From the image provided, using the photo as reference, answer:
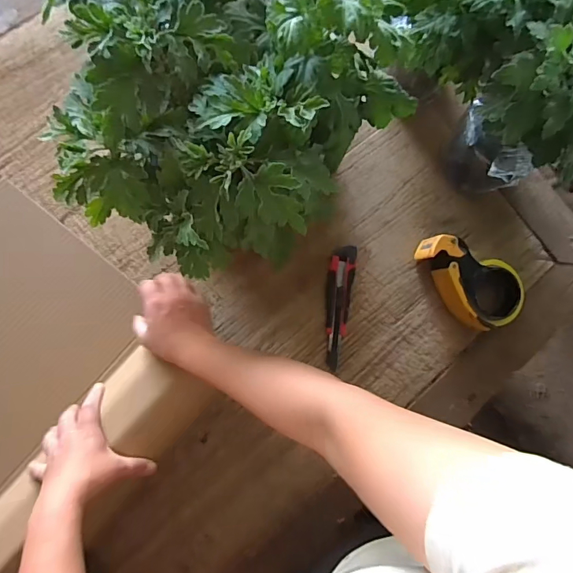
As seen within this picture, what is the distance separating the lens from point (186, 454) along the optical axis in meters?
0.620

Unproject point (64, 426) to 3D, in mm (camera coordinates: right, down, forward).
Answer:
(-254, 161, 514)

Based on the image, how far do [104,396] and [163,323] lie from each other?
0.128 m

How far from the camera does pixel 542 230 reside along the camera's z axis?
70.3cm

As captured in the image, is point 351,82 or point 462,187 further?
point 462,187

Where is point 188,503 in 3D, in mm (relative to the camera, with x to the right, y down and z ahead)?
(-133, 301, 610)

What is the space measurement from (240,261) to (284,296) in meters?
0.085

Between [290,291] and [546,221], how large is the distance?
1.521 feet

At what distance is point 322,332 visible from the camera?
2.142ft

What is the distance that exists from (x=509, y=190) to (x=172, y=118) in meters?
0.570

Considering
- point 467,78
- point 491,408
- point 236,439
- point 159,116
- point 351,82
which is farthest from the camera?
point 491,408

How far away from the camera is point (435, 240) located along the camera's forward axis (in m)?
0.619

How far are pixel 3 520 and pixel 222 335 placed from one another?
32.1 cm

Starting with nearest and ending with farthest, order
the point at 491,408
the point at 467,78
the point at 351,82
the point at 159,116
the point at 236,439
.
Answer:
the point at 159,116, the point at 351,82, the point at 467,78, the point at 236,439, the point at 491,408

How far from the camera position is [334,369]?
64.8cm

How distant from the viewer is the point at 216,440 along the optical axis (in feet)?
2.079

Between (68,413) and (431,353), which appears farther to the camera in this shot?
(431,353)

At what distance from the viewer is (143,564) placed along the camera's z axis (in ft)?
1.891

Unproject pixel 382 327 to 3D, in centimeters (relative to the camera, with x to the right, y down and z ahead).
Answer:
(15.5, 6.4, 66.6)

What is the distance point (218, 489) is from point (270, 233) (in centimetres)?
39.9

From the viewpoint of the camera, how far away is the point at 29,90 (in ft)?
2.095

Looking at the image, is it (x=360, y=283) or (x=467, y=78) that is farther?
(x=360, y=283)

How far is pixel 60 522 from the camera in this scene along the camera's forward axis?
0.402 m
